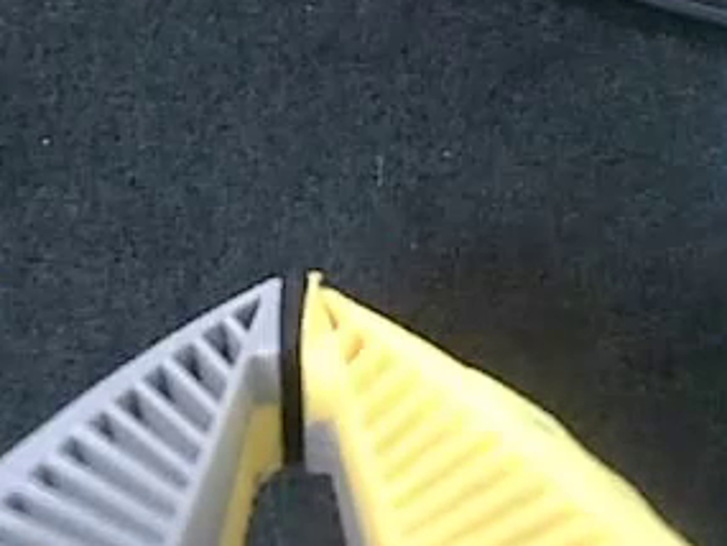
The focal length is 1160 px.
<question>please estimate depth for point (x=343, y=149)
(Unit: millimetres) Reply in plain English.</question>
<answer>Seen from the camera, point (x=343, y=149) lies at a depth of 156 millimeters.</answer>
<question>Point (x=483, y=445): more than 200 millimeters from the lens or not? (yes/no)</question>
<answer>no</answer>
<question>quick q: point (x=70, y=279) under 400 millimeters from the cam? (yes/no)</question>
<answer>yes</answer>
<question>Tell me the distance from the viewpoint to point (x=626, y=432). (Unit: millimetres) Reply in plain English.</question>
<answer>In this image, the depth of point (x=626, y=432) is roughly 150 millimeters.</answer>
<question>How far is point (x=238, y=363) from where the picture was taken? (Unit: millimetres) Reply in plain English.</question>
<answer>The depth of point (x=238, y=363) is 115 millimeters.</answer>
